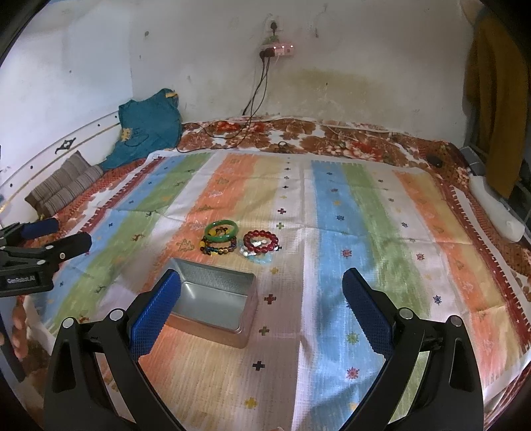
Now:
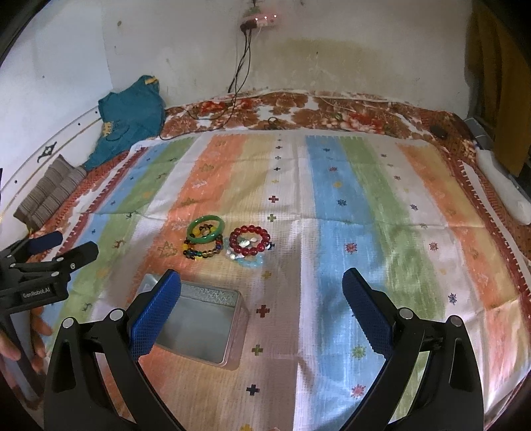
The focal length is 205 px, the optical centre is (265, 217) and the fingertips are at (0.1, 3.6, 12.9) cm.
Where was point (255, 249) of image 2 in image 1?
[265, 248]
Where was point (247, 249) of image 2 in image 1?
[258, 248]
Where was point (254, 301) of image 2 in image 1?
[263, 291]
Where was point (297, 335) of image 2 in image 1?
[300, 317]
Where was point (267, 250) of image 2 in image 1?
[275, 251]
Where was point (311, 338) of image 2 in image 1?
[312, 321]
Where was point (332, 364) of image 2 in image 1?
[329, 345]
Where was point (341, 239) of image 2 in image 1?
[338, 246]
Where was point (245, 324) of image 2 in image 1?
[254, 309]
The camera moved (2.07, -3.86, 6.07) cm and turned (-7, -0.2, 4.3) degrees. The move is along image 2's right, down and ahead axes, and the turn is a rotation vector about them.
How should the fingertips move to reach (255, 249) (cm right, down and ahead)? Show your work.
In image 1: (265, 248)
Lens distortion: small
Without the rotation = (265, 248) rotated by (7, 0.2, -4.3) degrees = (267, 223)
Disparity in y = 223 − 249 = -26 px
Pixels from centre = 223 − 217 = 6 px
Depth = (focal length × move down − pixels from centre × move ahead) ÷ disparity = (205 × (-3.86) − 6 × 6.07) ÷ (-26) = (-791.3 − 36.42) ÷ (-26) = -827.72 ÷ (-26) = 31.8 cm
Right of the camera = (x − centre x) × depth ÷ focal length = (255 − 265) × 31.8 ÷ 205 = -1.6 cm
Down from the camera = (y − centre y) × depth ÷ focal length = (249 − 217) × 31.8 ÷ 205 = 5.0 cm
From the fingertips = (right, down, depth) − fingertips = (-1.6, 5.0, 31.8) − (0.1, 3.6, 12.9) = (-1.7, 1.4, 18.9) cm
Between the fingers? no
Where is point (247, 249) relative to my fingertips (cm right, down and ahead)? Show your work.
In image 1: (258, 248)
Lens distortion: small
Without the rotation = (258, 248) rotated by (7, 0.2, -4.3) degrees = (260, 223)
Disparity in y = 223 − 249 = -26 px
Pixels from centre = 223 − 217 = 6 px
Depth = (focal length × move down − pixels from centre × move ahead) ÷ disparity = (205 × (-3.86) − 6 × 6.07) ÷ (-26) = (-791.3 − 36.42) ÷ (-26) = -827.72 ÷ (-26) = 31.8 cm
Right of the camera = (x − centre x) × depth ÷ focal length = (247 − 265) × 31.8 ÷ 205 = -2.8 cm
Down from the camera = (y − centre y) × depth ÷ focal length = (249 − 217) × 31.8 ÷ 205 = 5.0 cm
From the fingertips = (right, down, depth) − fingertips = (-2.8, 5.0, 31.8) − (0.1, 3.6, 12.9) = (-2.9, 1.4, 18.9) cm
Between the fingers? no
